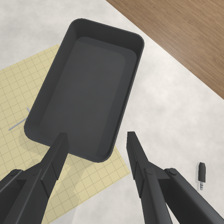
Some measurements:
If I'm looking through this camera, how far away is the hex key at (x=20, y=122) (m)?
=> About 0.205 metres.
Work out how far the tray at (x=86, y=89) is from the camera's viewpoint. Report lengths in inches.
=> About 9.0 inches.
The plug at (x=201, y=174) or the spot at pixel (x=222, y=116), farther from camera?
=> The spot at pixel (x=222, y=116).
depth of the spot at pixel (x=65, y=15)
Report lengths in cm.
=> About 26.2 centimetres.
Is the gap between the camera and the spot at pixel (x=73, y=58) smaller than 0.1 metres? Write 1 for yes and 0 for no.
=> 0
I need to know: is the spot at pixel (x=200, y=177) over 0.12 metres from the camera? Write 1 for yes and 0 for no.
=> 1
